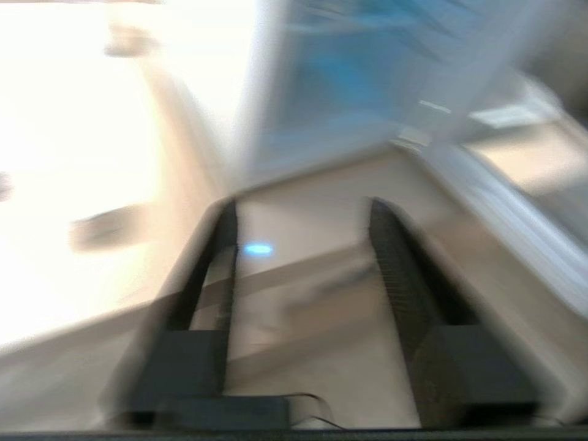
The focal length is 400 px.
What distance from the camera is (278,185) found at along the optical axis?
645mm

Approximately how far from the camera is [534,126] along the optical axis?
95.5cm

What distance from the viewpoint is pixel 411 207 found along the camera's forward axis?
2.276 feet

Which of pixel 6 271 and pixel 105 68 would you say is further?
pixel 105 68

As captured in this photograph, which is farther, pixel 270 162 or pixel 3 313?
pixel 270 162

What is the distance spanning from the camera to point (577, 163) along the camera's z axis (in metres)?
0.907

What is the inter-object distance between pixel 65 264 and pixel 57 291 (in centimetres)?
3.7

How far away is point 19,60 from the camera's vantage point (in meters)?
0.689

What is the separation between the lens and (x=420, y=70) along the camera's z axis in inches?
26.09

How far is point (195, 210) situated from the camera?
569 millimetres

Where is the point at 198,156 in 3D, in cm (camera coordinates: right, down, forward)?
(-15.3, -10.2, 62.4)

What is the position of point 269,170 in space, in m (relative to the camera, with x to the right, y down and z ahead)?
(-0.038, -0.075, 0.593)

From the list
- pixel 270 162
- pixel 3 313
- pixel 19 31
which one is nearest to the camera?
pixel 3 313

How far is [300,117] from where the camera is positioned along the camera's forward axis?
2.216 feet

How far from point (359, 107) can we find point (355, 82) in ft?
0.240

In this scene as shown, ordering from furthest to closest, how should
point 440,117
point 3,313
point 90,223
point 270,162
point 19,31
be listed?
point 19,31 > point 440,117 > point 270,162 > point 90,223 > point 3,313

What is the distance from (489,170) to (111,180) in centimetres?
60.5

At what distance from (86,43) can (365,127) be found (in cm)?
56.8

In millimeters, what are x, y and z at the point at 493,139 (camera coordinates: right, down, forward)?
(421, -172, 865)

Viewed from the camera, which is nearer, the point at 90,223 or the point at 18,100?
the point at 90,223

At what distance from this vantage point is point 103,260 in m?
0.497

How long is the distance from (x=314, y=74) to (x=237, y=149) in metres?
0.317

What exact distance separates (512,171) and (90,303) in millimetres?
805
